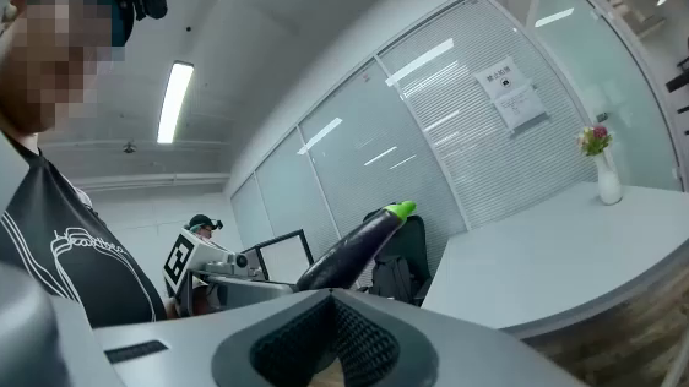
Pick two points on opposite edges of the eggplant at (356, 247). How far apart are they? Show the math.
True size ≈ 3.2 cm
Endpoints: (345, 235), (369, 261)
Apparent size = √((369 − 345)² + (261 − 235)²) = 35 px
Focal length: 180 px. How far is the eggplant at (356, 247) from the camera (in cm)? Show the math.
Depth = focal length × true size ÷ apparent size = 180 × 3.2 ÷ 35 = 16.5 cm
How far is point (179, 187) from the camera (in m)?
3.064
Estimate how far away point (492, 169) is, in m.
1.058
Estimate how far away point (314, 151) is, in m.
2.019
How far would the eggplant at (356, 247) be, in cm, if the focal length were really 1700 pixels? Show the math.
Depth = focal length × true size ÷ apparent size = 1700 × 3.2 ÷ 35 = 155.4 cm
